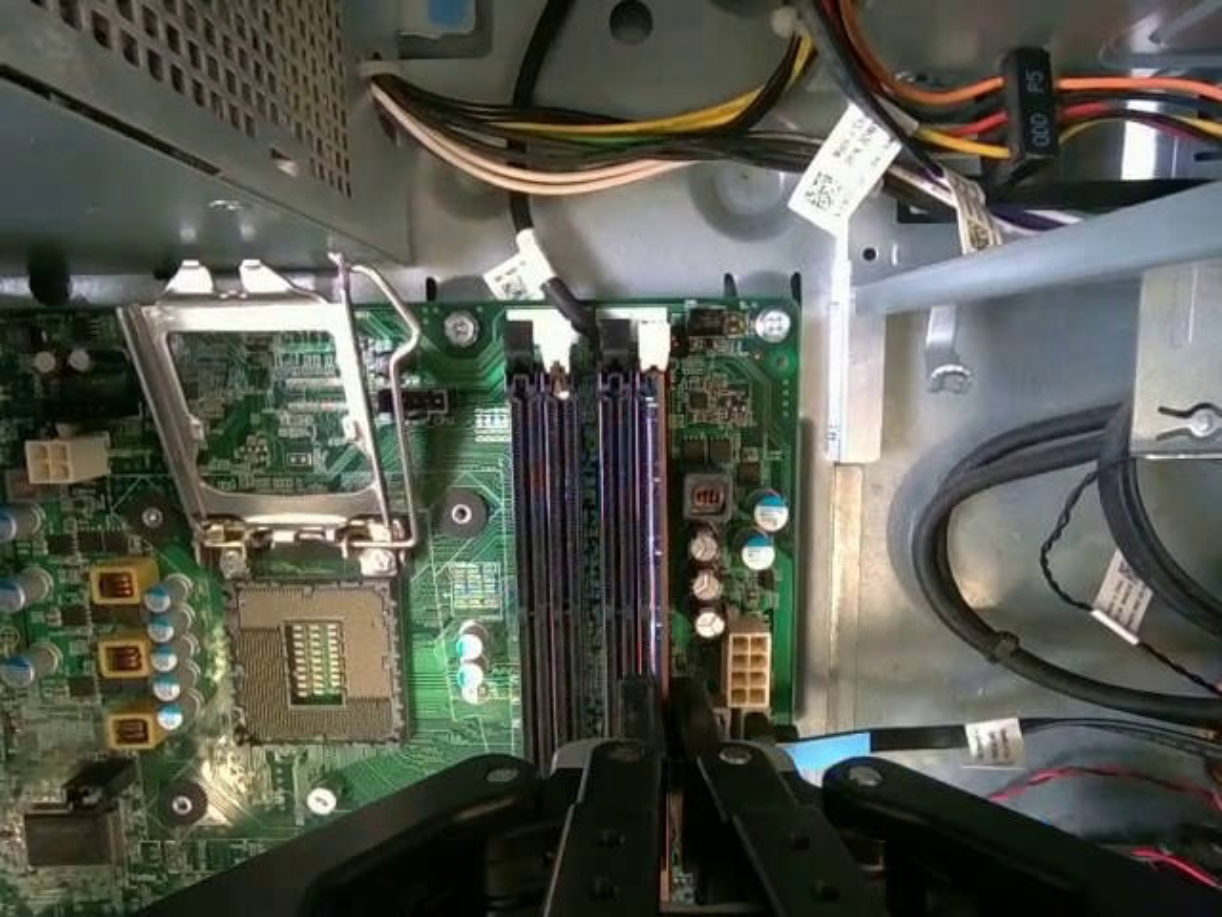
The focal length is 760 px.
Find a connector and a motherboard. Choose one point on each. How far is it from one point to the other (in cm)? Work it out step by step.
Connector: at (73, 459), depth ≈ 16.7 cm
Motherboard: at (226, 673), depth ≈ 18.6 cm
Offset in the image plane ≈ 5.8 cm
Depth offset = 18.6 - 16.7 = 1.9 cm
Distance = √(offset in the image plane² + depth offset²) = √(5.8² + 1.9²) = 6.1 cm
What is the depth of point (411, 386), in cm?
17.4
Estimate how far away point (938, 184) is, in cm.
16.4
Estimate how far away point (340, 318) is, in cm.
14.8
